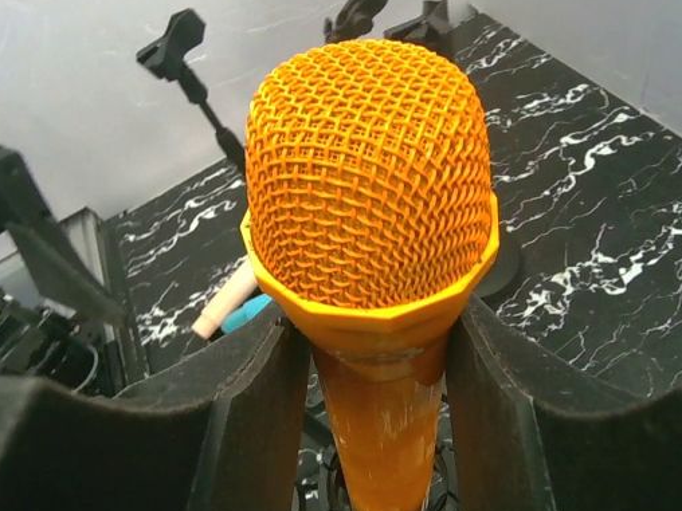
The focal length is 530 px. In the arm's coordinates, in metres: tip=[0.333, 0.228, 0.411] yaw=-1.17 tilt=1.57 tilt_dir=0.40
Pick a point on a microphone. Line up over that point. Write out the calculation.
Microphone: at (372, 219)
Where the gripper would land: (378, 293)
Offset right in the picture ≈ 0.014 m
Offset up in the picture ≈ -0.022 m (measured parallel to the ground, though from here the point appears above the landing spot)
Picture right, in the arm's axes = (cos(yaw), sin(yaw)) = (cos(-1.17), sin(-1.17)) = (0.390, -0.921)
Picture up, in the arm's axes = (-sin(yaw), cos(yaw)) = (0.921, 0.390)
Move = offset right × picture right + offset up × picture up = 0.014 × (0.390, -0.921) + (-0.022) × (0.921, 0.390) = (-0.015, -0.021) m
New position = tip + move = (0.333, 0.228) + (-0.015, -0.021) = (0.318, 0.207) m
Distance to move = √((-0.015)² + (-0.021)²) = 0.026 m
Lined up to begin with (within 0.02 m)? 0.026 ≥ 0.02, so no
